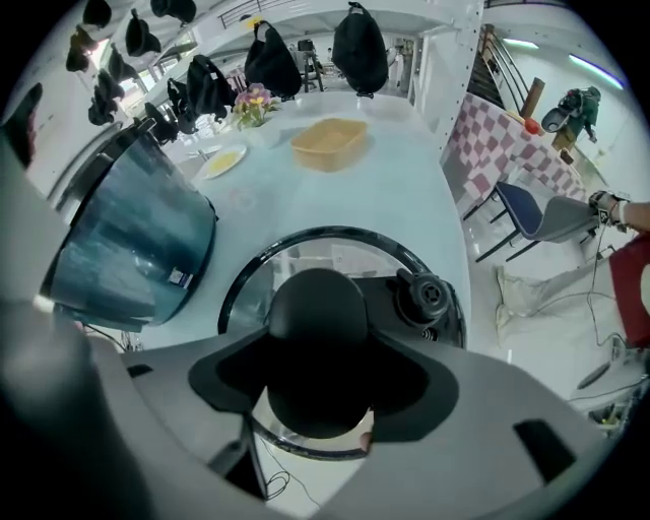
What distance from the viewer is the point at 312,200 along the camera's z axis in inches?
9.40

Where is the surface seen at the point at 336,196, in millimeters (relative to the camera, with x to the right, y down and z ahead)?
(22, -96, 237)

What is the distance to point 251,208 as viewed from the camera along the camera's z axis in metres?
0.248

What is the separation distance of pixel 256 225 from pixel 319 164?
0.157m

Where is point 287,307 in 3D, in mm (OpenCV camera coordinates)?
(-23, 33, 95)

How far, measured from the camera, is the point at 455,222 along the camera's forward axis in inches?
7.66

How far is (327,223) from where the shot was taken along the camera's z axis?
0.215 m

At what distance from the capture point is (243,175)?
0.299m

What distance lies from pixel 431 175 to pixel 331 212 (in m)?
0.216

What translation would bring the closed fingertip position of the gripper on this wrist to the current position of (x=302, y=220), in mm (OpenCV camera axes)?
(-24, -105, 116)

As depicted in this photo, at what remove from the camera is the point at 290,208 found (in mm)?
236

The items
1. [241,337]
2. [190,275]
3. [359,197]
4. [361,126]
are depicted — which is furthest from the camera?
[361,126]

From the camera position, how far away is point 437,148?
42.6 centimetres

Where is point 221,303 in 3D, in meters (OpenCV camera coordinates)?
(-0.137, 0.064, 0.180)

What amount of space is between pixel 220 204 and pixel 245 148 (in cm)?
21.0

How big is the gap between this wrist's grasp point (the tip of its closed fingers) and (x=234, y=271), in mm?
153

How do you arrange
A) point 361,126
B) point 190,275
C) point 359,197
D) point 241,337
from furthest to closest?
1. point 361,126
2. point 359,197
3. point 190,275
4. point 241,337

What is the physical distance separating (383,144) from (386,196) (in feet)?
0.559

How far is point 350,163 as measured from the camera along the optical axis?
268mm

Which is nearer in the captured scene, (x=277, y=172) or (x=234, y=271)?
(x=234, y=271)

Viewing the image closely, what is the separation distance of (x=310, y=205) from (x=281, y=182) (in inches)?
3.51

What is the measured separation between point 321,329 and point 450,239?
221 mm

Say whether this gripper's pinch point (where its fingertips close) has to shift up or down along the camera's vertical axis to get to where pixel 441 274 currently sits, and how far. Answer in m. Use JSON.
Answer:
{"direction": "up", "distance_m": 0.029}

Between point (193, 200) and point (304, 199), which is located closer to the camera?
point (193, 200)

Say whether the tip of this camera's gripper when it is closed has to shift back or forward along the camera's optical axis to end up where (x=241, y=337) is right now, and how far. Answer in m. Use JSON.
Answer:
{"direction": "back", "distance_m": 0.026}

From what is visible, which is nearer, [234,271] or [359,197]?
[234,271]

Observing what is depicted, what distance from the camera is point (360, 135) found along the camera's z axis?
0.815 ft
